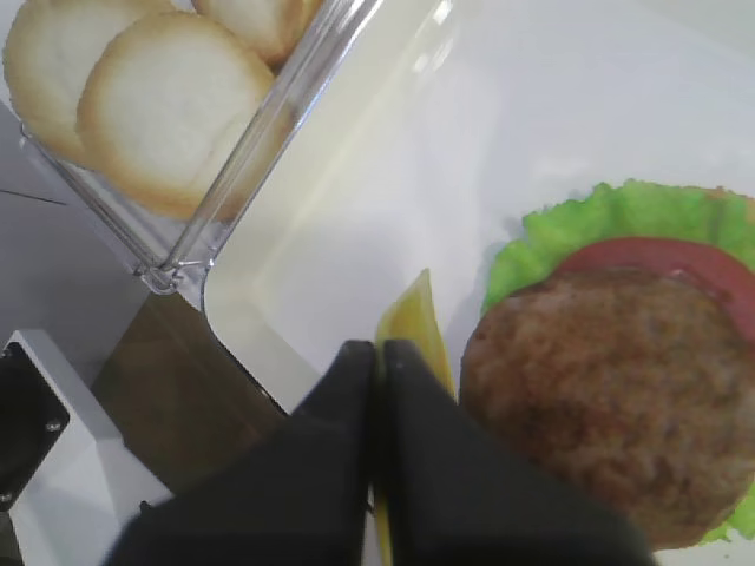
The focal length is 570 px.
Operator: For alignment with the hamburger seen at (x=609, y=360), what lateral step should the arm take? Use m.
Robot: 0.072 m to the right
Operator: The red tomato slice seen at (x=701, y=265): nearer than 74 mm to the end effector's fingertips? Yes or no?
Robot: no
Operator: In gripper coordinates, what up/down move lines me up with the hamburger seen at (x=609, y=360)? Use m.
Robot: 0.026 m down
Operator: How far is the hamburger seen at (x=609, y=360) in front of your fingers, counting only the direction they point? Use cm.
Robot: roughly 5.2 cm
